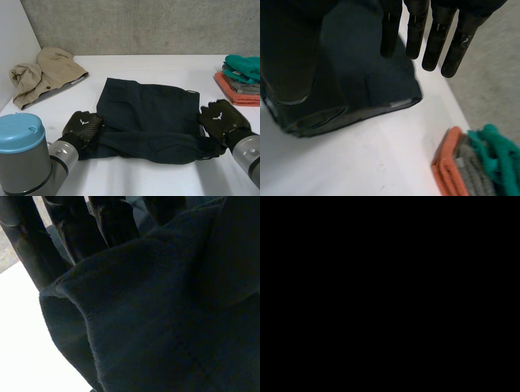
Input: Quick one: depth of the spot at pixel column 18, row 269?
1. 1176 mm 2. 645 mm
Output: 2. 645 mm
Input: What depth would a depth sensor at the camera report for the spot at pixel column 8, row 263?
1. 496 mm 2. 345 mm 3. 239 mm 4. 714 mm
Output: 4. 714 mm
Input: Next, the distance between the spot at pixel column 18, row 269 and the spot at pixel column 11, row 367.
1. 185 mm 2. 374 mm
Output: 2. 374 mm
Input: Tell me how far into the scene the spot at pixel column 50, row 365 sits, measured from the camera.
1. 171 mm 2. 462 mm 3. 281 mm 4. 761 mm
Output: 3. 281 mm
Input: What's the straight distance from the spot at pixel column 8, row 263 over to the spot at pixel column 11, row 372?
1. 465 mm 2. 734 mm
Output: 1. 465 mm
